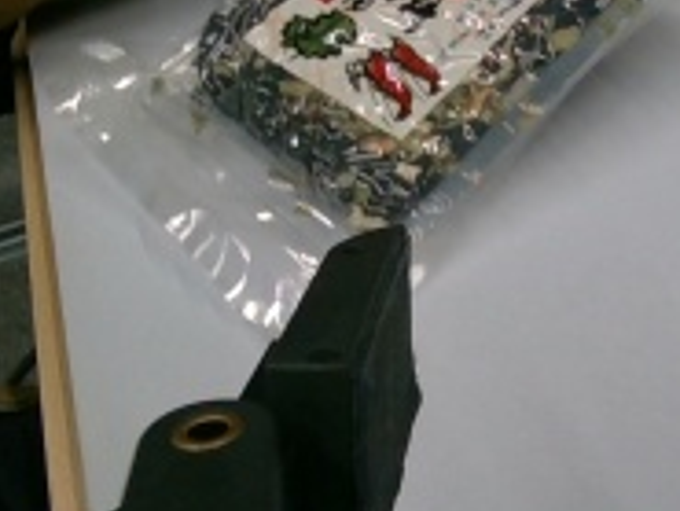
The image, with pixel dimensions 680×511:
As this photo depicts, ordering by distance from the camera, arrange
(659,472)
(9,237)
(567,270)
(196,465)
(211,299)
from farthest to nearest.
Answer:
(9,237) > (211,299) > (567,270) > (659,472) > (196,465)

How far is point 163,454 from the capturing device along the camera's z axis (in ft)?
0.23

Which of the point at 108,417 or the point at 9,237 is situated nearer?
the point at 108,417

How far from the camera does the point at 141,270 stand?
30.4 centimetres

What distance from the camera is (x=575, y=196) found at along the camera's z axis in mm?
281

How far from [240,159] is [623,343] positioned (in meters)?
0.17

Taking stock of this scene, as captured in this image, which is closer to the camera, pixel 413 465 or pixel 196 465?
pixel 196 465

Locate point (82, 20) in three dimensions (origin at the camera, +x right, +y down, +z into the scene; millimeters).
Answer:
(-128, -120, 436)

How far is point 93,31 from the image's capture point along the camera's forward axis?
1.397 ft

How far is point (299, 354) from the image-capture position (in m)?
0.08

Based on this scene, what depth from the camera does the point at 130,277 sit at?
11.91 inches

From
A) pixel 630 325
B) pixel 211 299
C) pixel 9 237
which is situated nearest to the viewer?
pixel 630 325

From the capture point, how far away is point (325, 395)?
2.89 inches

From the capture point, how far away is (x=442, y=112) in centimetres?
30.5

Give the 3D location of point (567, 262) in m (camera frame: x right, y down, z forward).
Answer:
(0.077, 0.003, 0.262)

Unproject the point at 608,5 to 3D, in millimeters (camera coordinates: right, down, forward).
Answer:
(104, -97, 294)

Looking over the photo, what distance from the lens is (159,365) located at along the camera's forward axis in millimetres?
273

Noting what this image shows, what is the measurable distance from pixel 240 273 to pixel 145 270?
0.04 m

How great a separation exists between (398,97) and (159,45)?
0.480 ft

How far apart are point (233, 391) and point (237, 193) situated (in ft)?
0.29

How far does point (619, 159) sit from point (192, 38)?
8.64 inches

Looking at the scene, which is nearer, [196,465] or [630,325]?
[196,465]
